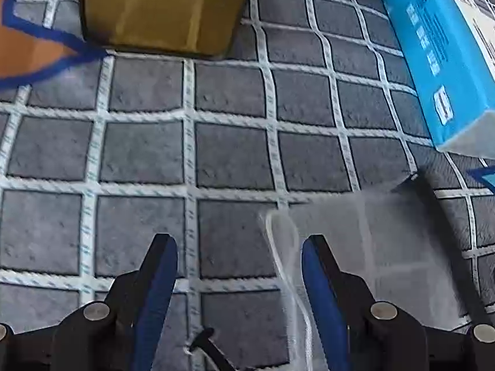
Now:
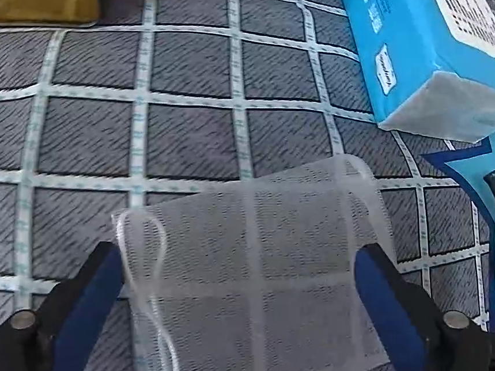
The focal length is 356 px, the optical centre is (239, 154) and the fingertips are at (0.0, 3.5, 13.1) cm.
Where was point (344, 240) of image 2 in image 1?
[422, 237]
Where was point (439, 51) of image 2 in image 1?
[487, 95]
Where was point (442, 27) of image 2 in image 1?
[487, 74]
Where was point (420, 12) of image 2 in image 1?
[471, 62]
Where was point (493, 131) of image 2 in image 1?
out of view
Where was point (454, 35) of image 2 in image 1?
out of view
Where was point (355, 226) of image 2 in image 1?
[427, 226]
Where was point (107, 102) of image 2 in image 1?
[246, 129]
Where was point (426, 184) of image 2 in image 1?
[471, 193]
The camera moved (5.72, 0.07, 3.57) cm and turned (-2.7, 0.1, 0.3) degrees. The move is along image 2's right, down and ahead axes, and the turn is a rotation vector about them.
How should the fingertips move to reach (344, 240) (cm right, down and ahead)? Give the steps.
Match in image 1: (422, 237)
Lens distortion: too large to triangulate
Estimated depth ≈ 14.0 cm
Right of the camera ≈ 4.3 cm
Down from the camera ≈ 3.6 cm
From the fingertips = (right, down, depth) − fingertips = (4.3, 3.6, 14.0) − (0.0, 3.5, 13.1) = (4.3, 0.1, 0.9) cm
Would the fingertips close on that exact spot? maybe
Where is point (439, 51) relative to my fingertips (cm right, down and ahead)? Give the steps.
Match in image 1: (487, 95)
Lens distortion: too large to triangulate
Estimated depth ≈ 12.6 cm
Right of the camera ≈ 8.3 cm
Down from the camera ≈ -4.3 cm
From the fingertips = (right, down, depth) − fingertips = (8.3, -4.3, 12.6) − (0.0, 3.5, 13.1) = (8.3, -7.8, -0.5) cm
Would the fingertips close on that exact spot? no
